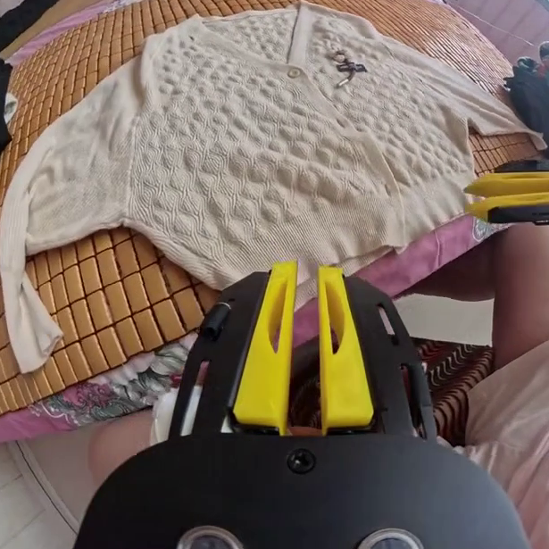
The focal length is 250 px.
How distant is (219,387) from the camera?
7.0cm

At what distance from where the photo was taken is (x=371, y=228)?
249mm

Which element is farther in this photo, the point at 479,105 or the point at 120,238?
the point at 479,105

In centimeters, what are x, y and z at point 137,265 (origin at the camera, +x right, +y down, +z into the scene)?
(-14.2, -0.8, 24.1)

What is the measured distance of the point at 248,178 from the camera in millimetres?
257

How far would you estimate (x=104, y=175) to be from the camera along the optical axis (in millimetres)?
245

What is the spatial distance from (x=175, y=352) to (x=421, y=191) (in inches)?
13.26

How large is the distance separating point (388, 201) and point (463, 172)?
0.168 m

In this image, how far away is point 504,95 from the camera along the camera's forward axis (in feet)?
1.224

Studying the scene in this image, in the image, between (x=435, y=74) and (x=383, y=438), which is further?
(x=435, y=74)

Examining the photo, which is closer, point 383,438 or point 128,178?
point 383,438

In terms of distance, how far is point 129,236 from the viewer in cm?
24.5

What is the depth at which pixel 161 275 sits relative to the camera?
24.0 centimetres

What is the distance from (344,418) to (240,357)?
3.6 centimetres

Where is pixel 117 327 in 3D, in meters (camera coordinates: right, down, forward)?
(-0.160, 0.053, 0.228)

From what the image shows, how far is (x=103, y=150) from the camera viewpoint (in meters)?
0.251

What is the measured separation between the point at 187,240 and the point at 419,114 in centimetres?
37.7

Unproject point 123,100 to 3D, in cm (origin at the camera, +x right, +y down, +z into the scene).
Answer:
(-21.6, -23.0, 26.3)

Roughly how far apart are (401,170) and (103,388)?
42.4 cm

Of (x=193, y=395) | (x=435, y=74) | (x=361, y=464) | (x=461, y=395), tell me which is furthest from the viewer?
(x=435, y=74)

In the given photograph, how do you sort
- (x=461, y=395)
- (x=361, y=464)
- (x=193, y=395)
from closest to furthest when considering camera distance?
1. (x=361, y=464)
2. (x=193, y=395)
3. (x=461, y=395)

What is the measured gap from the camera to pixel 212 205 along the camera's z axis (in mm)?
246

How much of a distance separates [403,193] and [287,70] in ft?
0.814
